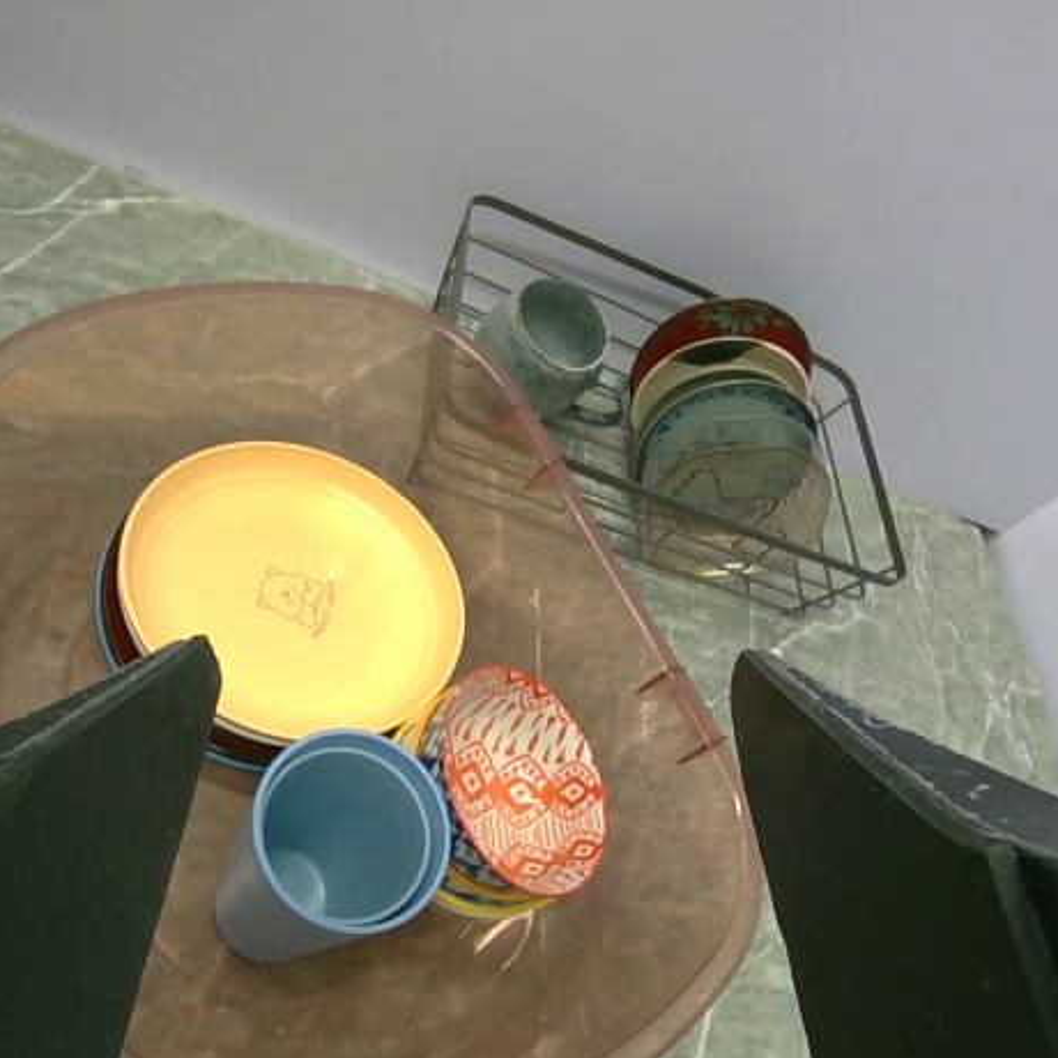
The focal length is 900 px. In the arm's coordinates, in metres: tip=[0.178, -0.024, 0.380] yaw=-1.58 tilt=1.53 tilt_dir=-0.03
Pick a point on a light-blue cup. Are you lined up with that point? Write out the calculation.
Light-blue cup: pixel (339, 856)
Where the gripper would land if it went straight down: (109, 1018)
Gap right in the image ≈ 0.085 m
Gap up in the image ≈ 0.078 m
Image right, in the arm's axes = (cos(yaw), sin(yaw)) = (cos(-1.58), sin(-1.58)) = (-0.009, -1.000)
Image up, in the arm's axes = (-sin(yaw), cos(yaw)) = (1.000, -0.009)
Move = gap right × image right + gap up × image up = 0.085 × (-0.009, -1.000) + 0.078 × (1.000, -0.009) = (0.077, -0.086) m
New position = tip + move = (0.178, -0.024) + (0.077, -0.086) = (0.255, -0.110) m
Length of the move = √(0.077² + (-0.086)²) = 0.115 m
Lined up (within 0.02 m)? 0.115 ≥ 0.02, so no
